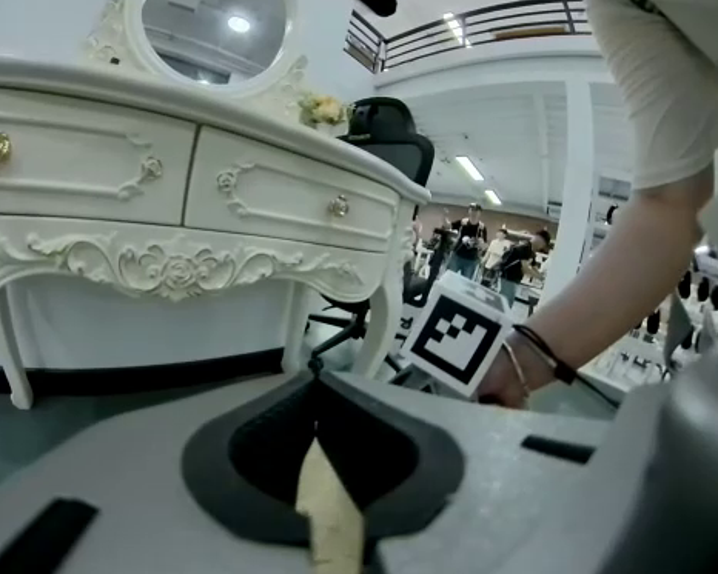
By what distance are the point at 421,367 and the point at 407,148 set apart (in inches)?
29.29

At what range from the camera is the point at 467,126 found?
116.26 inches

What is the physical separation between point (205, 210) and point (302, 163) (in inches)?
5.47

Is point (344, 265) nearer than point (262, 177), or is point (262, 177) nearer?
point (262, 177)

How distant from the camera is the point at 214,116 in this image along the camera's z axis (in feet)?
0.576

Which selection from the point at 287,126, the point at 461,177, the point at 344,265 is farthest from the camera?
the point at 461,177

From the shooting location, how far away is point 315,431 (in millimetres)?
106

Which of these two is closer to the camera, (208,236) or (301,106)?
(208,236)

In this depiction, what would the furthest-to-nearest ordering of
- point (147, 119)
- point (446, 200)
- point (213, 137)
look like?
point (446, 200) → point (213, 137) → point (147, 119)

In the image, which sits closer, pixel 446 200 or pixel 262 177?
pixel 262 177

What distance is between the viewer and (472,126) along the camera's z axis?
291.5cm

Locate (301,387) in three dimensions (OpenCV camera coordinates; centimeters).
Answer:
(-2.3, 4.3, 9.4)

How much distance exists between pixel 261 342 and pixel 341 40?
1.230m

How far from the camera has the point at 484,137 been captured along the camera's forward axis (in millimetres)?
3147

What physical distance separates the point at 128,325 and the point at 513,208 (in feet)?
23.152

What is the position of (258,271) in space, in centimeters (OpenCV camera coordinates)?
(-13.3, -1.9, 28.8)

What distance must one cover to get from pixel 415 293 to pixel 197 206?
92.6 cm

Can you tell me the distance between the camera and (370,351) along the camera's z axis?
59.7 cm

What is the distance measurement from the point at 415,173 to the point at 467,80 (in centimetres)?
230.0

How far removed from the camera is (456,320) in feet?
0.558

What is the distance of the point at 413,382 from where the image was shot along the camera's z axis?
0.209 metres

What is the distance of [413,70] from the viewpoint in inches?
83.58

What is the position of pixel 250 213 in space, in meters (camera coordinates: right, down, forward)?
(-0.133, -0.090, 0.255)
